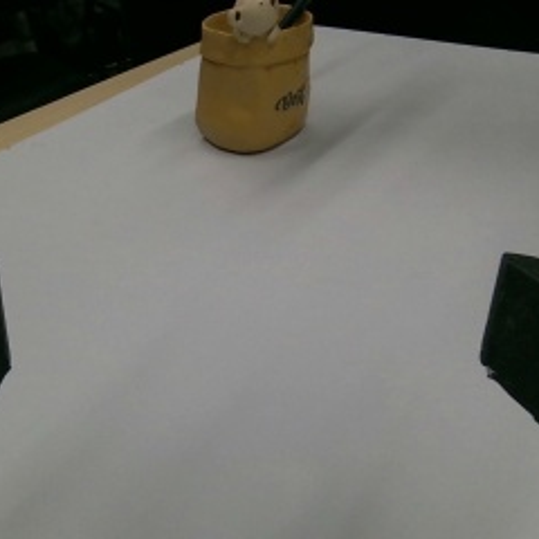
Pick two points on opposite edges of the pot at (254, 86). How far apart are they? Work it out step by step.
Physical size: about 7.5 cm
Edges: (198, 77), (308, 84)
Size in the image = sqrt((308 - 198)^2 + (84 - 77)^2) = 110 px
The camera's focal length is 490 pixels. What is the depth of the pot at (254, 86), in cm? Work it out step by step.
Distance = focal length * physical size / size in the image = 490 * 7.5 / 110 = 33.4 cm
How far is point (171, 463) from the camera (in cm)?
17.2
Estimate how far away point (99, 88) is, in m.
0.524
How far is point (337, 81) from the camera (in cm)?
43.6
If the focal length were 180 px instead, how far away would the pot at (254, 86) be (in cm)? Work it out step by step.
Distance = focal length * physical size / size in the image = 180 * 7.5 / 110 = 12.3 cm
